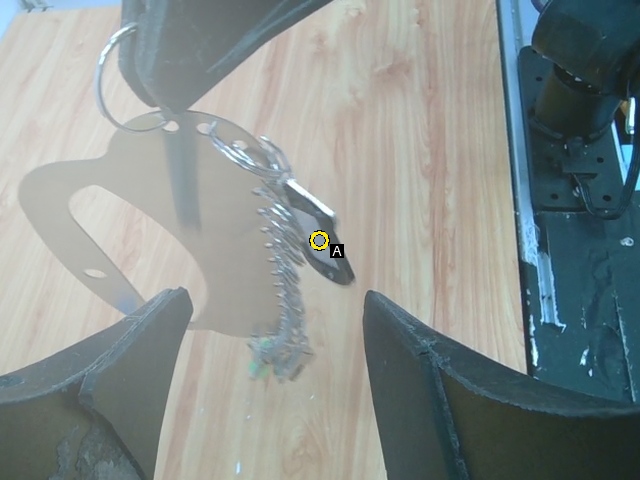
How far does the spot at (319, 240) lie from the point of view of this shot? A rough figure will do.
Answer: Approximately 13 centimeters
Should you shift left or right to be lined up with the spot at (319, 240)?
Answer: Right
